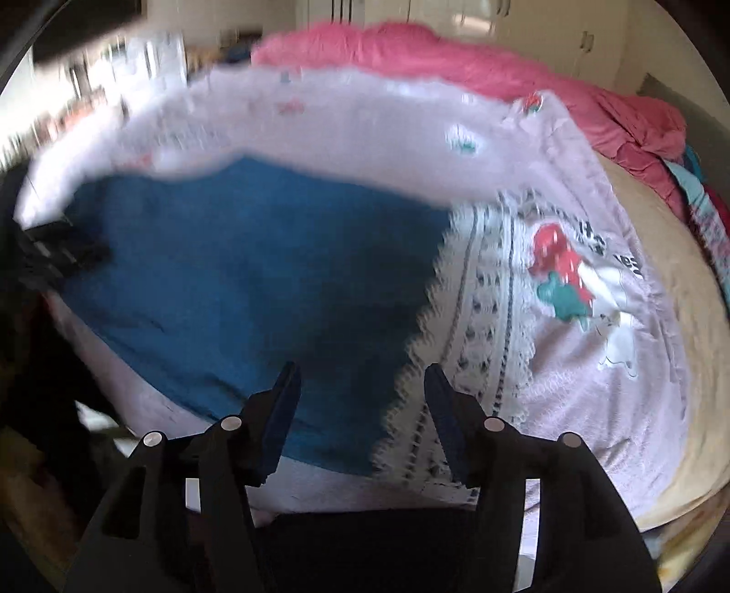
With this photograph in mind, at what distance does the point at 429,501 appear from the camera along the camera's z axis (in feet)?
0.38

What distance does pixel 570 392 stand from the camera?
0.13m

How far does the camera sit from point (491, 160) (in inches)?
11.90

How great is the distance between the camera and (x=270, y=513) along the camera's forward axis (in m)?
0.12

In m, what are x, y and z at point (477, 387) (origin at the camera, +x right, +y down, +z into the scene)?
(0.058, 0.044, 0.127)

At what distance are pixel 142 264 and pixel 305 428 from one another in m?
0.18

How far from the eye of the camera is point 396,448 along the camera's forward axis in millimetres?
119

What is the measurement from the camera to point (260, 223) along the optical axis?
7.61 inches

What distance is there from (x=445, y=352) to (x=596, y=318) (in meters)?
0.14

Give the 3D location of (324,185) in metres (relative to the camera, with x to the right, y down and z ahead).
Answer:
(-0.033, -0.098, 0.222)

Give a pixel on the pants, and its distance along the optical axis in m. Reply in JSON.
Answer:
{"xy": [237, 273], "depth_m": 0.168}

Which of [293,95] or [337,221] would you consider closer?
[337,221]

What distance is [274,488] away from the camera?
0.414 ft

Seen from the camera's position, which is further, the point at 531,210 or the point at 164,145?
the point at 164,145

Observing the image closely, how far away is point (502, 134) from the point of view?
360 millimetres

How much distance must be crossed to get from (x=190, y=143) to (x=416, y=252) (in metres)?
0.39

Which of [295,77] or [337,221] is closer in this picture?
[337,221]

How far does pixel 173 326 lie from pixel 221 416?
6.7 centimetres
